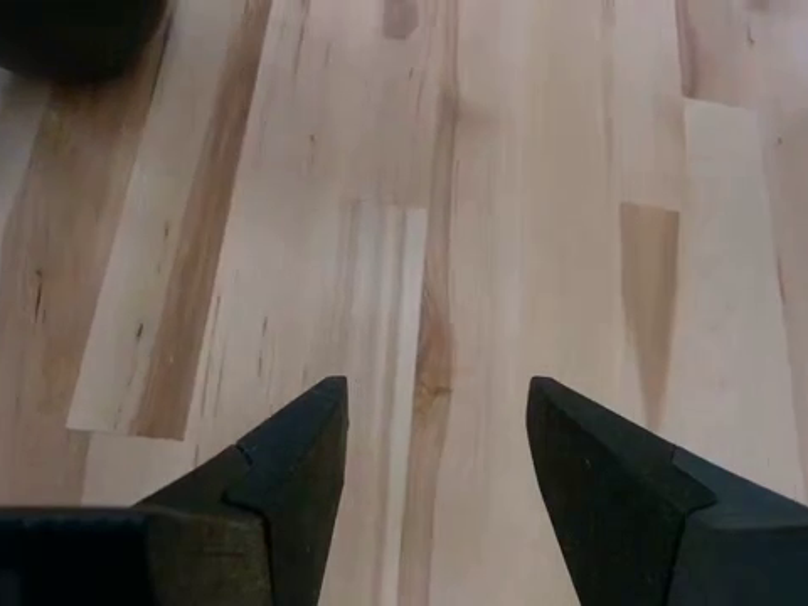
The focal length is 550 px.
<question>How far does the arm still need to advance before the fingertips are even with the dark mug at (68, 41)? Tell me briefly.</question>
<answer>Roughly 14 cm ahead of the tips.</answer>
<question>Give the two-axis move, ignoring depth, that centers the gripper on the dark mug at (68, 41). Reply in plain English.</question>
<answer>14 cm to the left and 8 cm up to line up with the dark mug at (68, 41).</answer>
